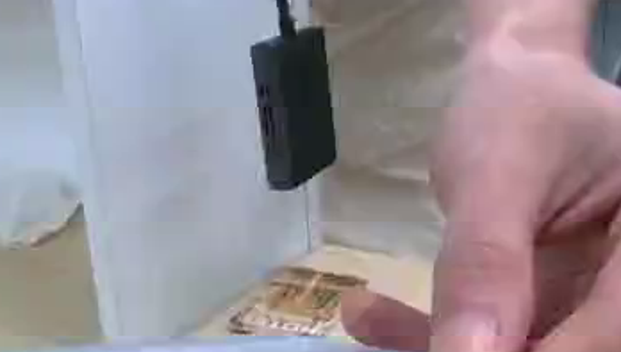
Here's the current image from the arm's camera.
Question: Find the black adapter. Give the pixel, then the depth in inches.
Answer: (295, 109), 13.8 in

